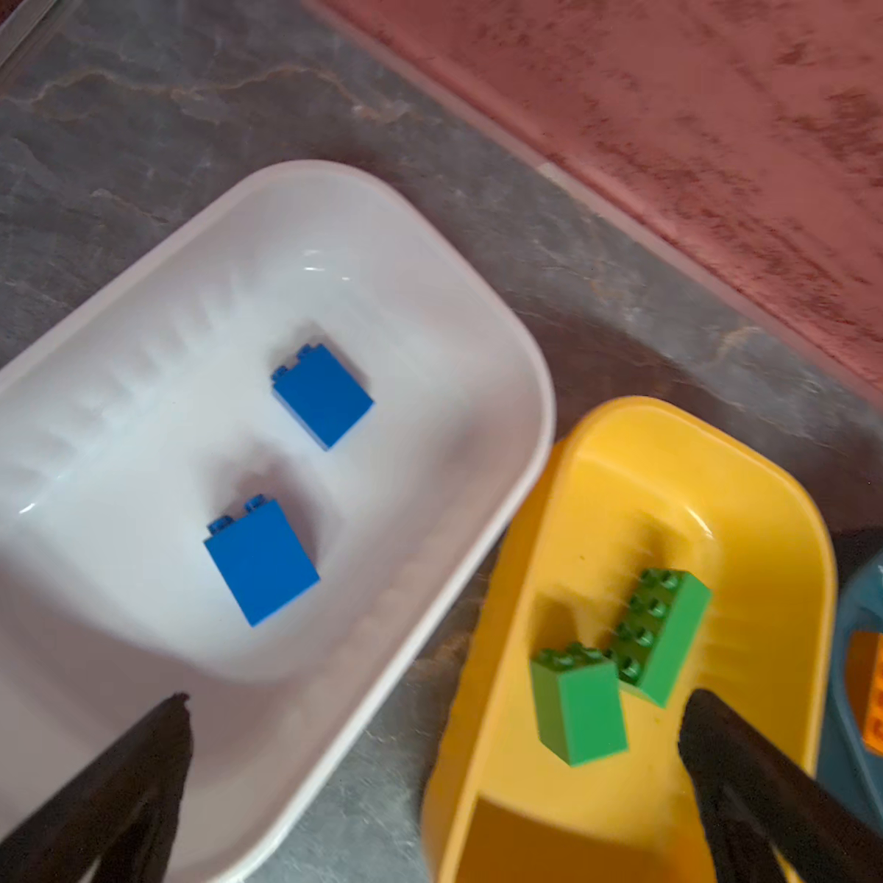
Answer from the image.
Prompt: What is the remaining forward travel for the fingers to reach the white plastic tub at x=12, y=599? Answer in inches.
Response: roughly 3.7 in

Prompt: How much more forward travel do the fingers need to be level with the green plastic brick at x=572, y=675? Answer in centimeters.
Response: roughly 10.1 cm

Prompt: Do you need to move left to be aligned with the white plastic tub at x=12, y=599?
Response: yes

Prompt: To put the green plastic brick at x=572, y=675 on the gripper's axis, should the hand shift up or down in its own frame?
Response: down

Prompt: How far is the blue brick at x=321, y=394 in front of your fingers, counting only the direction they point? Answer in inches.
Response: roughly 6.3 in

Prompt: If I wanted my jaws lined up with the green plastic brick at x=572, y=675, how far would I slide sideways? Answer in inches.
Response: right by 2.6 in

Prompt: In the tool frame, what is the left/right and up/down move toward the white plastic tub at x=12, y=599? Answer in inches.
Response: left by 6.7 in and down by 2.3 in

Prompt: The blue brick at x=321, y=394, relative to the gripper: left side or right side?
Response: left

